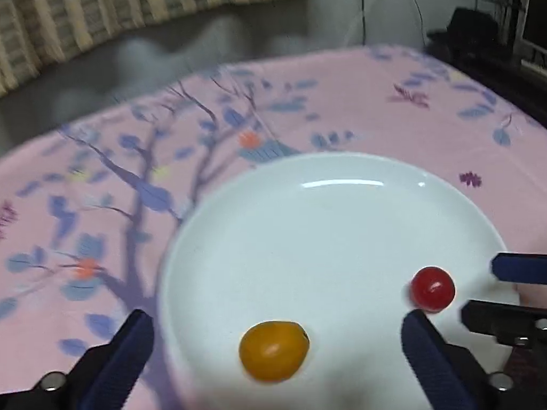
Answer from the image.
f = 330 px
Which side of the orange near 274,350, right or left from the camera's view, can a gripper come in from sideways with no risk of bumping the red cherry tomato near 434,292? Left
A sideways reach starts at the orange near 274,350 and ends at the red cherry tomato near 434,292. Which image direction is that, left or right? Right
